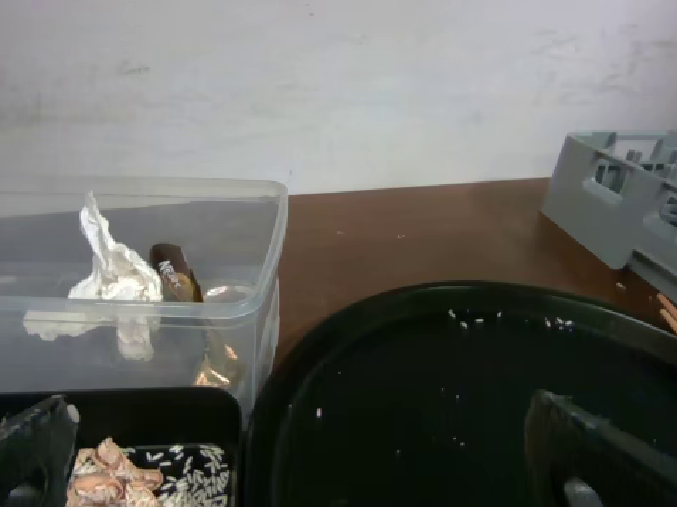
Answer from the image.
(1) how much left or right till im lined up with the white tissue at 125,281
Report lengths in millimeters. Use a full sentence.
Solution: The side-to-side move that centers the gripper on the white tissue at 125,281 is 136 millimeters left.
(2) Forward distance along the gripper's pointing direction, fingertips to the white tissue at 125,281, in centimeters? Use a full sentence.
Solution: Depth-wise, along the approach, the white tissue at 125,281 lies in front of the fingers by 23.4 centimeters.
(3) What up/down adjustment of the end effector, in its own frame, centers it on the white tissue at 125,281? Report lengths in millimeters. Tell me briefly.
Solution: Move the gripper 99 millimeters down.
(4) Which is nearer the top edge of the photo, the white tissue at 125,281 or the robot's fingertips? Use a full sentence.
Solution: The white tissue at 125,281 is nearer the top of the photo than the robot's fingertips.
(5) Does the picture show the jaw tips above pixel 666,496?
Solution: Yes.
